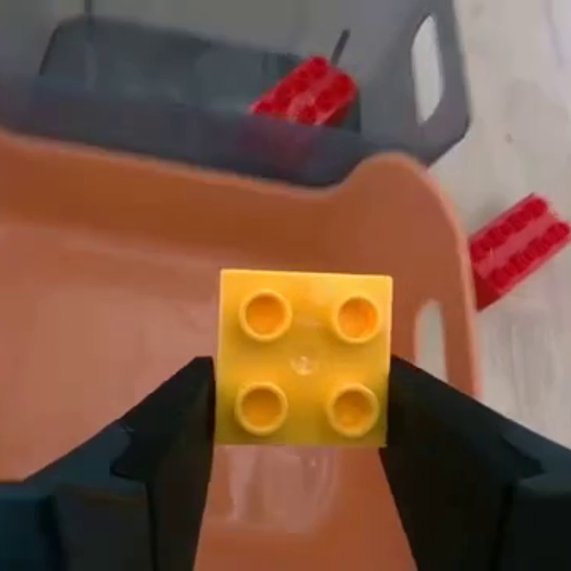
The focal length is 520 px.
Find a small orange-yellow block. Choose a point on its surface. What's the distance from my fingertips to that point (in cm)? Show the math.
Where the fingertips would meet: at (288, 375), depth ~ 10.9 cm
Small orange-yellow block: at (305, 322), depth ~ 9.2 cm
Forward = object depth - fingertip depth = 9.2 - 10.9 = -1.7 cm
Right of the fingertips ~ 0.1 cm
Down from the fingertips ~ -1.2 cm
Total distance = sqrt(forward**2 + right**2 + down**2) = sqrt((-1.7)**2 + 0.1**2 + (-1.2)**2) = 2.1 cm
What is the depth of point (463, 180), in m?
0.283
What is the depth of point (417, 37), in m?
0.236
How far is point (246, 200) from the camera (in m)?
0.197
